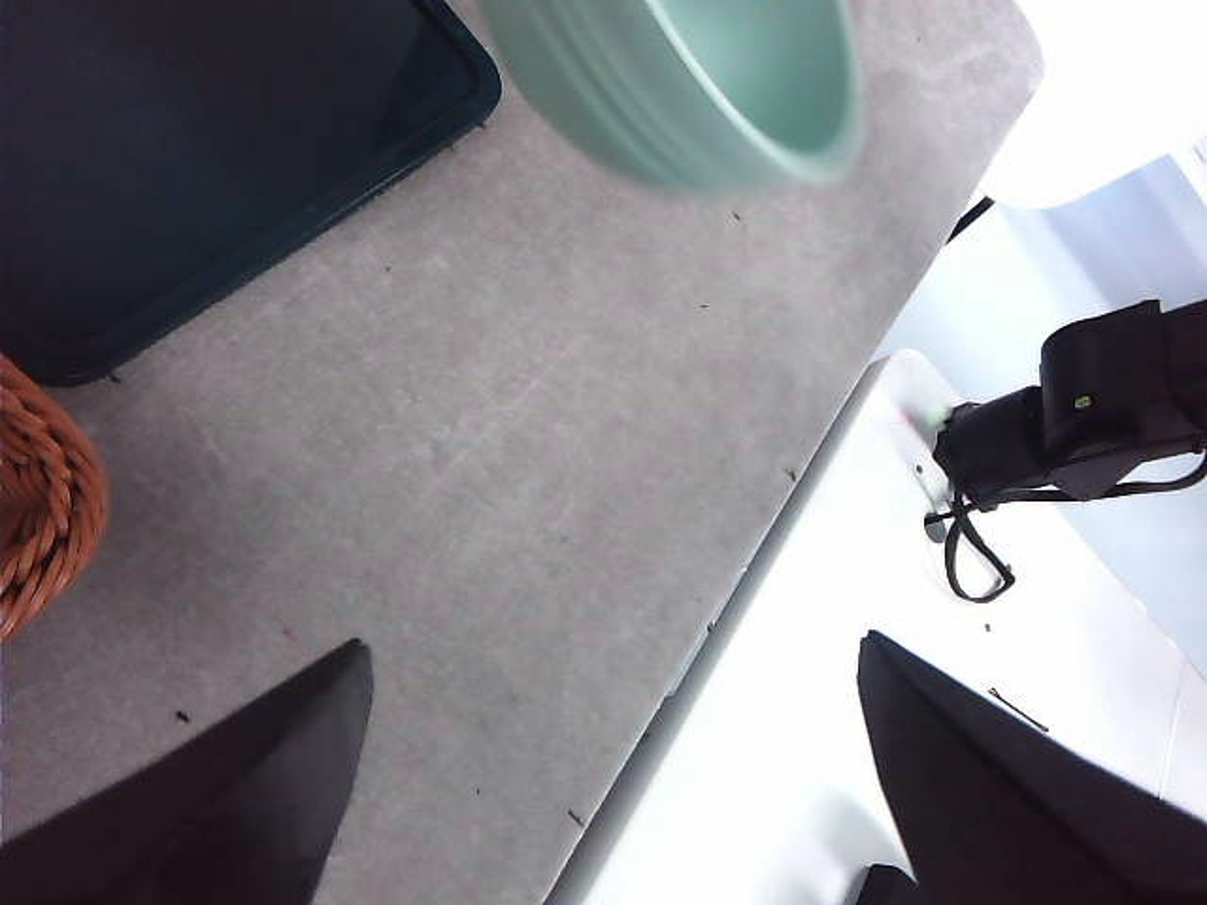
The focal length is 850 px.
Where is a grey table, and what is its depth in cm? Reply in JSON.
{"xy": [491, 491], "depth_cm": 37.7}
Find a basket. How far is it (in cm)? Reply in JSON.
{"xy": [36, 498], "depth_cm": 24.3}
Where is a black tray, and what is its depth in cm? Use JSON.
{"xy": [187, 168], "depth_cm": 33.9}
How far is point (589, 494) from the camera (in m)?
0.40
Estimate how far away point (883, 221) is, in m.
0.59
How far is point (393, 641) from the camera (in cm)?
33.7
